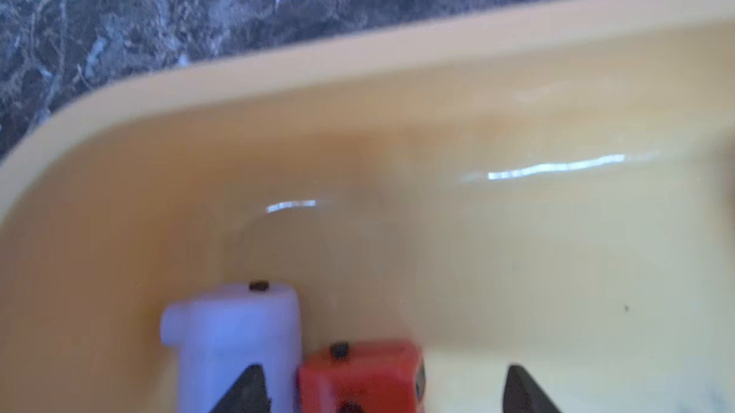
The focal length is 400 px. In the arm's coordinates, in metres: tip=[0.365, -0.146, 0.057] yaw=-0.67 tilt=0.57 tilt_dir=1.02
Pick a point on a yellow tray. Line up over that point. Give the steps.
Yellow tray: at (498, 182)
Going straight down, the gripper lands at: (390, 359)
Offset right in the image ≈ 0.037 m
Offset up in the image ≈ 0.046 m
Image right, in the arm's axes = (cos(yaw), sin(yaw)) = (cos(-0.67), sin(-0.67)) = (0.784, -0.621)
Image up, in the arm's axes = (-sin(yaw), cos(yaw)) = (0.621, 0.784)
Move = offset right · image right + offset up · image up = 0.037 · (0.784, -0.621) + 0.046 · (0.621, 0.784) = (0.058, 0.013) m
Target = tip + move = (0.365, -0.146) + (0.058, 0.013) = (0.423, -0.133) m
Length of the move = √(0.058² + 0.013²) = 0.059 m
Lined up before moving (within 0.02 m)? 0.059 ≥ 0.02, so no
